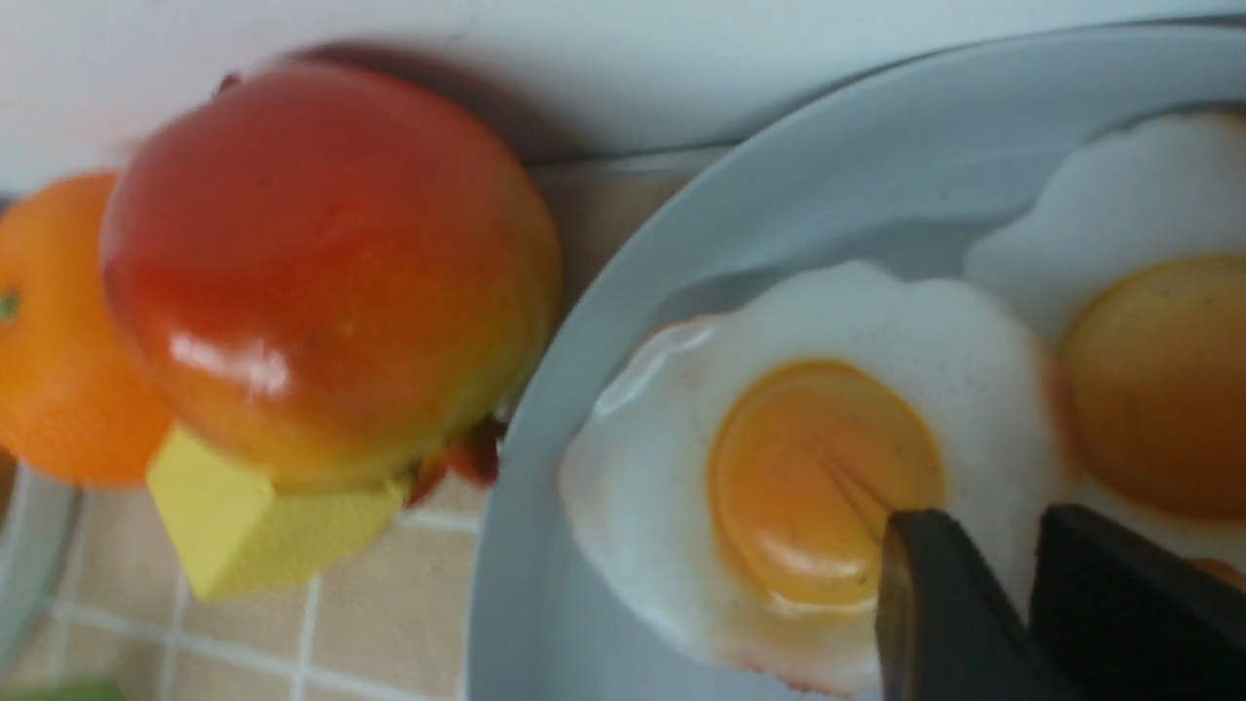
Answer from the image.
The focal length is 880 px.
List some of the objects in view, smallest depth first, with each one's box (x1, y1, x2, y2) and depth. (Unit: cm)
fried egg: [964, 113, 1246, 572]; 13.4 cm
gray plate: [467, 26, 1246, 701]; 15.1 cm
fried egg: [559, 262, 1077, 697]; 15.1 cm
yellow block: [147, 425, 411, 601]; 18.5 cm
orange fruit: [0, 173, 170, 487]; 19.3 cm
gray plate: [0, 466, 78, 679]; 25.2 cm

